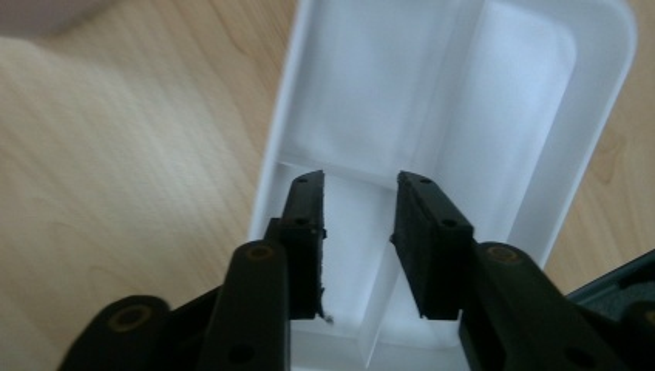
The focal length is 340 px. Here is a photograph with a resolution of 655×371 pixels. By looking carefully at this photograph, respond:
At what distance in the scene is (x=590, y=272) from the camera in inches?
8.98

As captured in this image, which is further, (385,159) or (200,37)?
(385,159)

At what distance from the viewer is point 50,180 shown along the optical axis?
0.169m

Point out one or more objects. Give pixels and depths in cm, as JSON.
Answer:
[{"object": "white tray", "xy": [495, 115], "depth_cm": 19.1}]

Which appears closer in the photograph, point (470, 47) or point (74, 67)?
point (74, 67)

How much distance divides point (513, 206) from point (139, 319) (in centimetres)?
21.2

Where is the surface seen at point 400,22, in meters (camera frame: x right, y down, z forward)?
(0.038, -0.084, 0.172)

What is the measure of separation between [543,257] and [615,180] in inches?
2.66

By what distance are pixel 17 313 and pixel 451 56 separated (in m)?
0.274

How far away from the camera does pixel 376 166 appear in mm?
190

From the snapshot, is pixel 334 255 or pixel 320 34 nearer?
pixel 320 34

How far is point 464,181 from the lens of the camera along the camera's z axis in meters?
0.199

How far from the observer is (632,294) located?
0.776ft

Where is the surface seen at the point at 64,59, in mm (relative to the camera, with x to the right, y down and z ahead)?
(-124, -59, 157)

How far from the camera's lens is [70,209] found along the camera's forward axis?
0.174 metres

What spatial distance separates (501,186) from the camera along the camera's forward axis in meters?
0.203

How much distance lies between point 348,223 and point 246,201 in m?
0.059

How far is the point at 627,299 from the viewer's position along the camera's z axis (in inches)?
9.32
